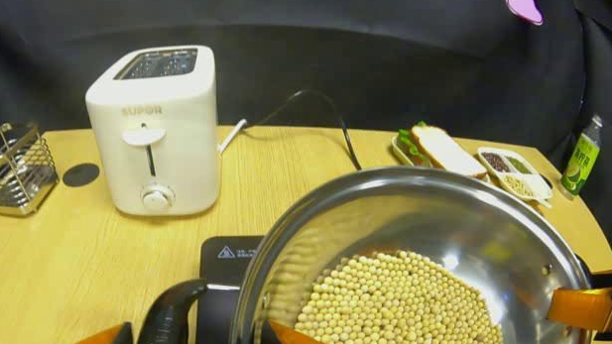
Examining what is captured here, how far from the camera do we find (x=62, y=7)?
1.128ft

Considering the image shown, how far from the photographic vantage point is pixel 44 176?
277 mm

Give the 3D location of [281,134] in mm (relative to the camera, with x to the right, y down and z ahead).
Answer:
(-39, -69, 513)

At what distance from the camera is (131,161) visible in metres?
0.248

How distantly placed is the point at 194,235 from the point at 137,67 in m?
0.210

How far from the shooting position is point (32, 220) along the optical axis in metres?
0.247

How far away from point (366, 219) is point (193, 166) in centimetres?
16.4

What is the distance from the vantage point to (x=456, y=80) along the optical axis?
651 millimetres

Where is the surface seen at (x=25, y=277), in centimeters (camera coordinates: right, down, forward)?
(-25.0, 11.0, 18.9)

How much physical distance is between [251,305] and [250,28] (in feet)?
1.643

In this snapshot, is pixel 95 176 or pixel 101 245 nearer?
pixel 101 245

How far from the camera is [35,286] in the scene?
0.187m

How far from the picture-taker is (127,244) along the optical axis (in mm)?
261

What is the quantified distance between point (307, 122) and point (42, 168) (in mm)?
465

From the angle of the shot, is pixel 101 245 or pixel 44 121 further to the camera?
pixel 44 121

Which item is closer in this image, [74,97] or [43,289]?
[43,289]

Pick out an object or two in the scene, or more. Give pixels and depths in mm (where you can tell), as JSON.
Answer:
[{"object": "steel pot", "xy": [416, 231], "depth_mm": 233}, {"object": "wire holder", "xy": [14, 154]}, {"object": "black induction cooktop", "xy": [226, 256], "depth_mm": 227}, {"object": "white toaster", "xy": [156, 130], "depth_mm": 238}]

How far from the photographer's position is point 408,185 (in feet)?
0.708
